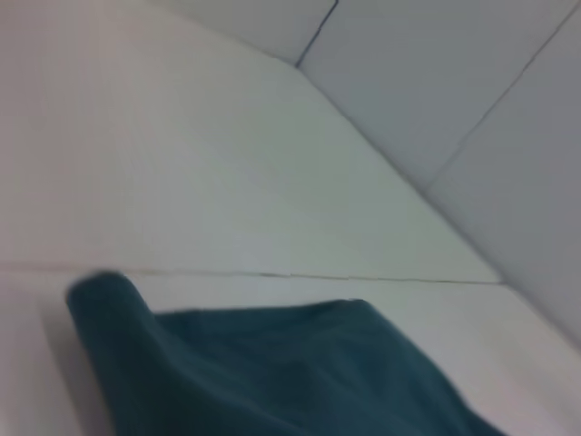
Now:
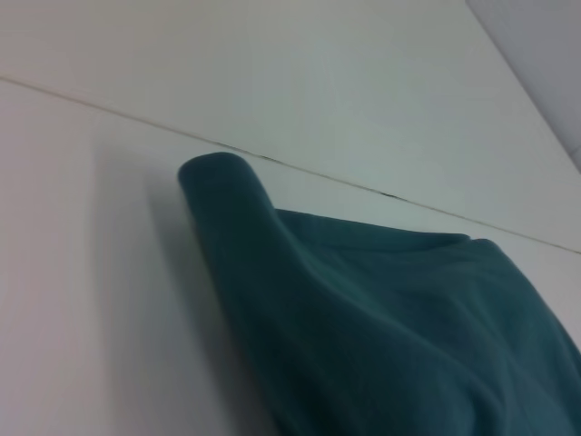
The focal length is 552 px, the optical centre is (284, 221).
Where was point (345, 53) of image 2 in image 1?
[209, 152]
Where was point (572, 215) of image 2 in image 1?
[433, 251]
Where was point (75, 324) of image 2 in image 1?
out of view
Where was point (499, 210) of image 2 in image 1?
[368, 262]
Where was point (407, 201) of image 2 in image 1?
[285, 275]
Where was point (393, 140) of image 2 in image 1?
[265, 222]
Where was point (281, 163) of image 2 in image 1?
[166, 270]
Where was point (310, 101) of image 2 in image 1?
[183, 205]
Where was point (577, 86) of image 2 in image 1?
[416, 138]
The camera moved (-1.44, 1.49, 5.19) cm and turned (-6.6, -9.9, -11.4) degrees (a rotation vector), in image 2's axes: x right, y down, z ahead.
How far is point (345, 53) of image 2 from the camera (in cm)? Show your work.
Same point in image 1: (209, 152)
Lens distortion: small
Corrected for the turn = (209, 152) rotated by (6.6, 9.9, 11.4) degrees = (325, 83)
Parallax in y = 83 − 53 = 30 px
Pixels from centre = 83 − 221 = -138 px
Depth = (focal length × move down − pixels from centre × move ahead) / parallax = (552 × 1.49 − (-138) × 5.19) / 30 = (822.48 − (-716.22)) / 30 = 1538.7 / 30 = 51.3 cm
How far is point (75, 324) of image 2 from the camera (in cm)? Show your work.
Same point in image 1: out of view, so can't triangulate
Depth ≈ 20.3 cm
